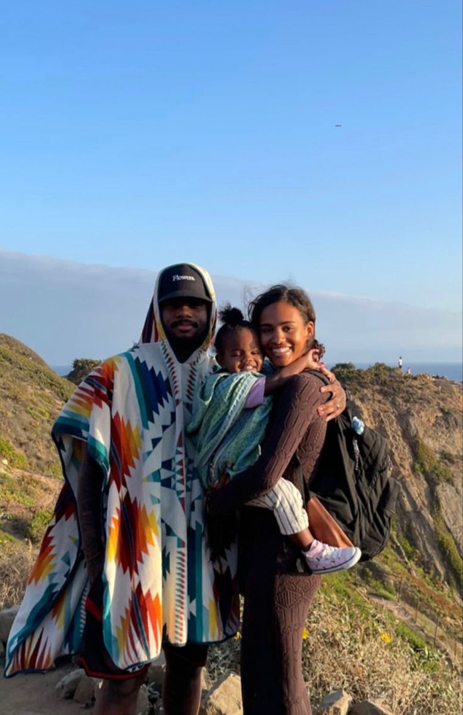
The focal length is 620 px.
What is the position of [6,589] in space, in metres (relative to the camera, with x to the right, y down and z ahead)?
(-1.50, 1.55, 4.13)

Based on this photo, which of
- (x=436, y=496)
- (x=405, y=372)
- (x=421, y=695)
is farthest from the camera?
(x=405, y=372)

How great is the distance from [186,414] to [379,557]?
14549 millimetres

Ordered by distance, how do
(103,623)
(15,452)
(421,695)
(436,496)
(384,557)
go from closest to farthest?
(103,623) → (421,695) → (15,452) → (384,557) → (436,496)

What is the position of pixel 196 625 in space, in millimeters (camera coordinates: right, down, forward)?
(-127, 970, 2242)

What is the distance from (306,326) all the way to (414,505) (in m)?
17.6

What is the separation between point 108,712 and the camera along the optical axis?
2205mm

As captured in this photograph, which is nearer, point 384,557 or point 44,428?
point 44,428

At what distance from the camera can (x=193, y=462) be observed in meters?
2.31

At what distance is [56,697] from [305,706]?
5.79 ft

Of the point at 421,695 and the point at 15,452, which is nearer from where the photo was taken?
the point at 421,695

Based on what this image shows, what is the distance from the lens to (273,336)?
229 cm

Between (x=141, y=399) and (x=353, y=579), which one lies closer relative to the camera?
(x=141, y=399)

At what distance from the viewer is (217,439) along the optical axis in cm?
216

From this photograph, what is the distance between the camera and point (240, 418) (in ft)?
7.04

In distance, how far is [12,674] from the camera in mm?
2334

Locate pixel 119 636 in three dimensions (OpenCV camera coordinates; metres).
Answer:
(-0.38, 0.96, 2.13)

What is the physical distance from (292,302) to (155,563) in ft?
3.48

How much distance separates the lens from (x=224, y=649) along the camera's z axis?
3.62 metres

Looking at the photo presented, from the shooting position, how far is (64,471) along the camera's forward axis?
2.34m

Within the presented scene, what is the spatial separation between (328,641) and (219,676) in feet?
2.67

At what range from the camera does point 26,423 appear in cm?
1116

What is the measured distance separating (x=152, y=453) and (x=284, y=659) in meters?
0.82
